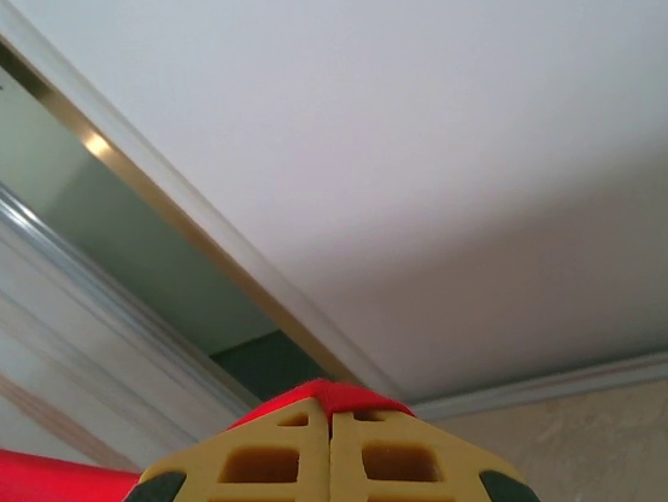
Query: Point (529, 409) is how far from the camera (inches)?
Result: Point (529, 409) sits about 30.2 in away.
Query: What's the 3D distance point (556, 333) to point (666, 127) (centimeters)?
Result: Roughly 38.0 cm.
